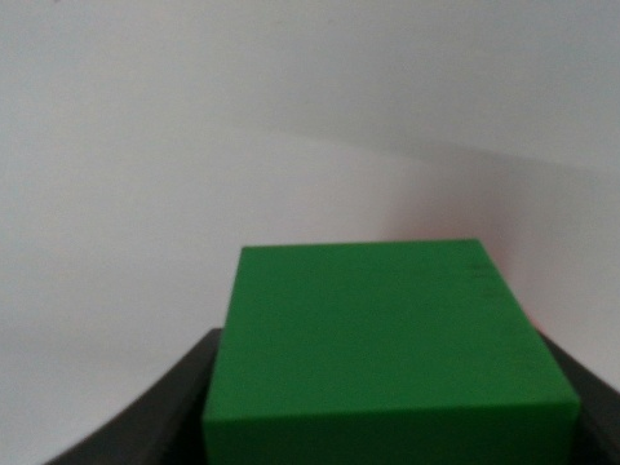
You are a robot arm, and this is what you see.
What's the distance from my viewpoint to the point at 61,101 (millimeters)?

190 millimeters

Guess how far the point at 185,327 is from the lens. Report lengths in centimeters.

20.1 centimeters

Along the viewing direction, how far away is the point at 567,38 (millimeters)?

180 millimeters

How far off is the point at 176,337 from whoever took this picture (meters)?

0.201 meters

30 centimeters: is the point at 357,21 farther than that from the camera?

Nope

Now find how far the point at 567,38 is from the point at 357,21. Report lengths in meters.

0.066 meters

